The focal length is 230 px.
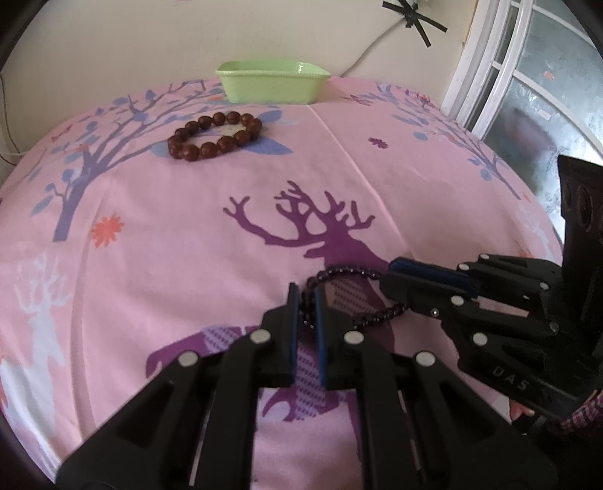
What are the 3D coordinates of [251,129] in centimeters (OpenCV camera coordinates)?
(-5.3, -10.9, 21.0)

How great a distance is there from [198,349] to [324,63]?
0.560 meters

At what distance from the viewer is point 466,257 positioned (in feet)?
0.551

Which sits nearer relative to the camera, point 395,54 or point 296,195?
point 296,195

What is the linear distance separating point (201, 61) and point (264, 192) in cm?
39.6

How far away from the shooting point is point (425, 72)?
473 mm

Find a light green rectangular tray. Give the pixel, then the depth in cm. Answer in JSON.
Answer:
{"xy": [270, 88], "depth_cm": 27.7}

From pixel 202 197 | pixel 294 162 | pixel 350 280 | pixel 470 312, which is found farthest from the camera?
pixel 294 162

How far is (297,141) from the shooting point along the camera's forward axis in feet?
0.756

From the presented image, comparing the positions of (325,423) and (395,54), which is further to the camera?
(395,54)

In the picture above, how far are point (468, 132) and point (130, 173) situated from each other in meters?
0.687

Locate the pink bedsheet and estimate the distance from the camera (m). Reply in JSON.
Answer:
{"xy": [188, 234], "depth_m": 0.140}

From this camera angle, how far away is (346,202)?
18.1cm

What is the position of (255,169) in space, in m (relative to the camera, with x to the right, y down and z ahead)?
(-0.042, -0.060, 0.191)

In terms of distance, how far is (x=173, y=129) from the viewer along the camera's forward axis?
0.737ft

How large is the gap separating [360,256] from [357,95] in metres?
0.412

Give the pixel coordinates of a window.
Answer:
[528,75]

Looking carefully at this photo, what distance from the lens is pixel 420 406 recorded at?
5.0 cm

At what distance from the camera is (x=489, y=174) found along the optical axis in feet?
0.968

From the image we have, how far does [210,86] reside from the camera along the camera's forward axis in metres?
0.351
